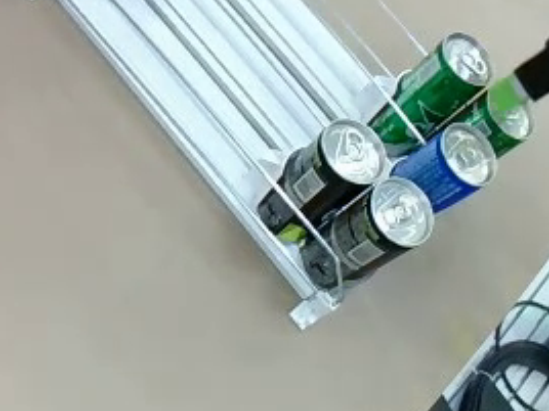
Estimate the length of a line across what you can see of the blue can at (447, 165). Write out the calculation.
Real size ≈ 5.0 cm
Opposite edges: (430, 141), (470, 195)
Size in pixels = √((470 − 430)² + (195 − 141)²) = 67 px
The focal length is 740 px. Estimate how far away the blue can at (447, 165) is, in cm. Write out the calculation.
Depth = focal length × real size / size in pixels = 740 × 5.0 / 67 = 55.2 cm
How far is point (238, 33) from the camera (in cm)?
66.0
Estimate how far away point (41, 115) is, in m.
0.570
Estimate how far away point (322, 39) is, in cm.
69.4
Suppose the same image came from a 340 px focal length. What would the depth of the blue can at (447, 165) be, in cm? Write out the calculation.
Depth = focal length × real size / size in pixels = 340 × 5.0 / 67 = 25.4 cm
